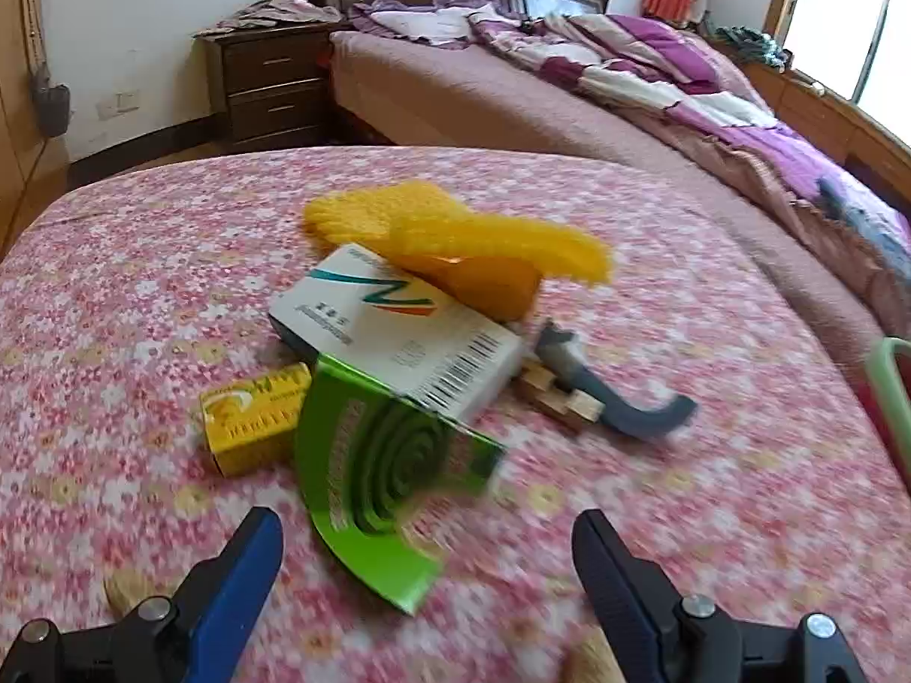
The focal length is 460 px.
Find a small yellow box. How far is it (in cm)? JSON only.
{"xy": [254, 414], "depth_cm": 14.5}
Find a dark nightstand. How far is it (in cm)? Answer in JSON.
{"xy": [268, 80], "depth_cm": 128.8}
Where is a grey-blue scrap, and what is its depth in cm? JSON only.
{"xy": [613, 403], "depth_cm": 17.0}
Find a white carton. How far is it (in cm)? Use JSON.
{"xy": [397, 327], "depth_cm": 16.6}
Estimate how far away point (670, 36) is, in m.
1.106
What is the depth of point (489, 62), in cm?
113.5
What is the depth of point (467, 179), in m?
0.297
